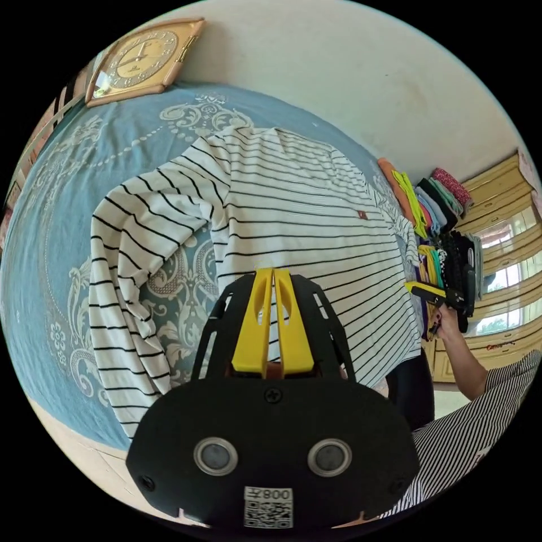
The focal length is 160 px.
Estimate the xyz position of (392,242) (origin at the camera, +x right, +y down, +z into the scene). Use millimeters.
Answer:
(407, -114, 447)

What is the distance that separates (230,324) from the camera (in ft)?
0.255

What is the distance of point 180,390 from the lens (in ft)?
0.147

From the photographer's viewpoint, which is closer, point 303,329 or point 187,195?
point 303,329

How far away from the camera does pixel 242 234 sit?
0.218 meters

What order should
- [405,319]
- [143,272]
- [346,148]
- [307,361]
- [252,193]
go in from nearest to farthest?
[307,361] < [143,272] < [252,193] < [405,319] < [346,148]

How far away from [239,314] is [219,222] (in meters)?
0.150

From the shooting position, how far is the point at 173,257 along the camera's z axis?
7.17 inches

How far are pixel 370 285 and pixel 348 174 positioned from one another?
0.387 meters

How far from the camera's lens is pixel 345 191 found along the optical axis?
393 millimetres

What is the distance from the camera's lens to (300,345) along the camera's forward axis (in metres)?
0.069

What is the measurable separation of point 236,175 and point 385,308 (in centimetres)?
45.1

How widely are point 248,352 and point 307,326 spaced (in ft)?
0.106

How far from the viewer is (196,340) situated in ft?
0.564

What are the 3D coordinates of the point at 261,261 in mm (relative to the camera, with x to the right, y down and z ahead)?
(-18, -21, 227)

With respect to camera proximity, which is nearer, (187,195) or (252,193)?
(187,195)

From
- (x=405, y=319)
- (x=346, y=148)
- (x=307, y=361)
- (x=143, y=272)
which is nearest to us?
(x=307, y=361)

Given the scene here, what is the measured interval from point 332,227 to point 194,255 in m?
0.275

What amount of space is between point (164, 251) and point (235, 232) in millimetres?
97

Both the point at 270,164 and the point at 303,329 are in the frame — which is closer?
the point at 303,329

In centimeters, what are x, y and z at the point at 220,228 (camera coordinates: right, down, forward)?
(-7.0, -6.1, 19.4)

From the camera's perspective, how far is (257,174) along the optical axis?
261 millimetres

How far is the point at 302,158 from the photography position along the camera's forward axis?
1.131ft
